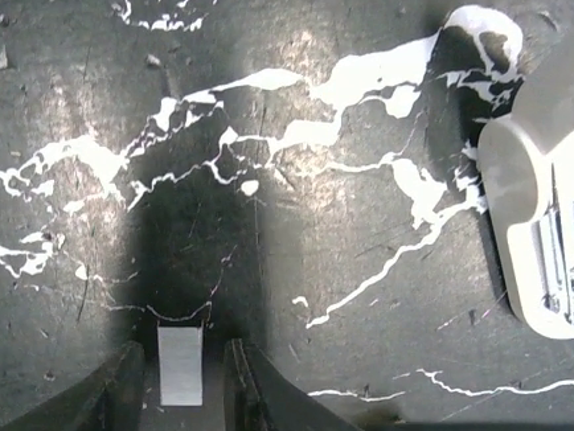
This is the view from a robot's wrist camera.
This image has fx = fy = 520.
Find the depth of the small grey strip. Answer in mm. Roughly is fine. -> Roughly 152 millimetres
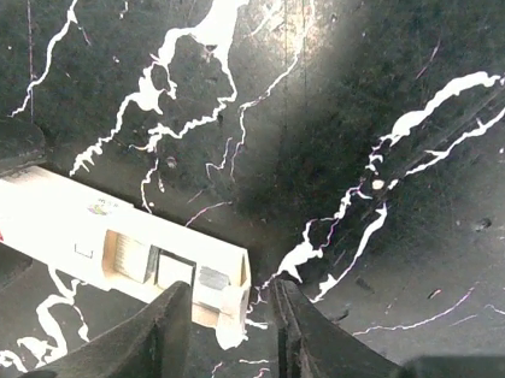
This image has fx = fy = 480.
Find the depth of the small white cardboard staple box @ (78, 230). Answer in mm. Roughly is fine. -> Roughly 153 millimetres
